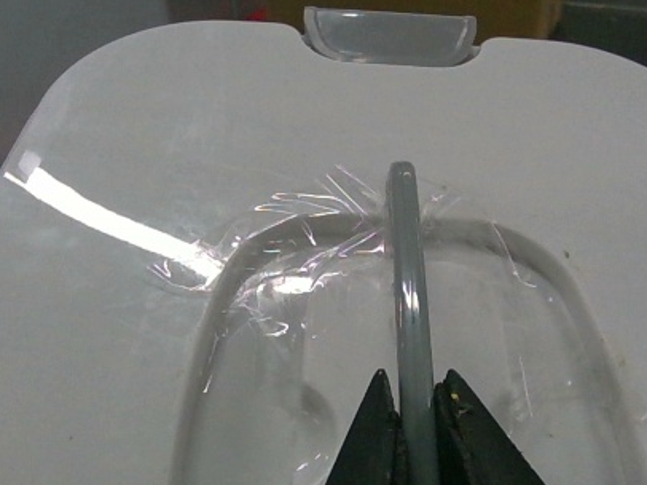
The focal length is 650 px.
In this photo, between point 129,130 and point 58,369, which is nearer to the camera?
point 58,369

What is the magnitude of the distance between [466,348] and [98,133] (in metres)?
0.119

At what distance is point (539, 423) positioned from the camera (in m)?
0.126

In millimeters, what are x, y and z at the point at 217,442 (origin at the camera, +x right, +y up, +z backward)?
(-21, -39, -126)

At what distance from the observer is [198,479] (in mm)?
122

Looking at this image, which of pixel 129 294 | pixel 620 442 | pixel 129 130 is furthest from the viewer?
pixel 129 130

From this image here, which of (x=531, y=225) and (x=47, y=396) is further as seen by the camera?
(x=531, y=225)

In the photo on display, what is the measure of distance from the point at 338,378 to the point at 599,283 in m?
0.066

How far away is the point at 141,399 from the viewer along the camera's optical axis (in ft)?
0.428

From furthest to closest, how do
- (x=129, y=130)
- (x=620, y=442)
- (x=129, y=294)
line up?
1. (x=129, y=130)
2. (x=129, y=294)
3. (x=620, y=442)

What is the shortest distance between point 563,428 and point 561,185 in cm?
7.2

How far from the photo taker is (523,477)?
7.3 centimetres

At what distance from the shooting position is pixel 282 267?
15.3 cm

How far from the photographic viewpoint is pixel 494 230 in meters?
0.160

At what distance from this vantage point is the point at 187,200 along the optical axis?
167mm

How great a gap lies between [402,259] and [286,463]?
0.051 meters

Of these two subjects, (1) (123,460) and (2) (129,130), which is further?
(2) (129,130)

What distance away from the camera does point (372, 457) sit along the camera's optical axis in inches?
3.07

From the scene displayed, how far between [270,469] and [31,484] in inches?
1.74

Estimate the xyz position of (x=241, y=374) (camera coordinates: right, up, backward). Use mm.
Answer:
(-17, -28, -136)

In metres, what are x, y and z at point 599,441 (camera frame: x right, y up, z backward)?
(0.054, -0.039, -0.123)

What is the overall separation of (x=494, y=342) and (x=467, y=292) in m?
0.014

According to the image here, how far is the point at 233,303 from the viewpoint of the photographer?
14.7 centimetres
